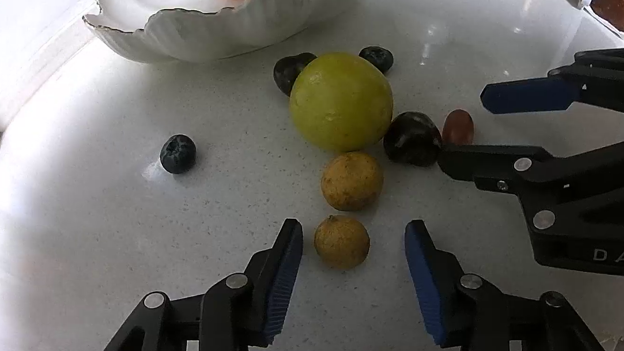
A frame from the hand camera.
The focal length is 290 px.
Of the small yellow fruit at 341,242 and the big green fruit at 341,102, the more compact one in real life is the small yellow fruit.
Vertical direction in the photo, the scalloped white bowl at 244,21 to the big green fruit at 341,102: down.
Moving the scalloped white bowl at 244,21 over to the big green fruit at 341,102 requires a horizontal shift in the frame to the right.
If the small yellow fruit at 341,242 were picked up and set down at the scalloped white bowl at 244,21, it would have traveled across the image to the left.
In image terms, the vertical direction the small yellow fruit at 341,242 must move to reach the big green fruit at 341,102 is up.
